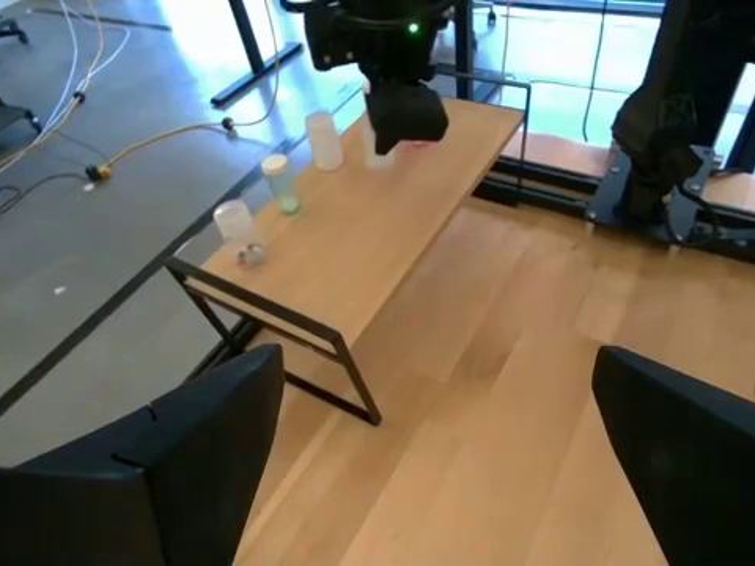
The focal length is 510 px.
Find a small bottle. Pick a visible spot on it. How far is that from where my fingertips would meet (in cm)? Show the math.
Where the fingertips would meet: at (439, 376), depth ≈ 11.0 cm
Small bottle: at (277, 162), depth ≈ 51.3 cm
Ahead = object depth − fingertip depth = 51.3 − 11.0 = 40.3 cm
Right of the fingertips ≈ -12.5 cm
Down from the fingertips ≈ -14.5 cm
Total distance = √(ahead² + right² + down²) = √(40.3² + (-12.5)² + (-14.5)²) = 44.6 cm
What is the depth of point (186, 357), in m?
1.709
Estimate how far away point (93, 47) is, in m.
3.639
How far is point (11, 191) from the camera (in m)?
2.542
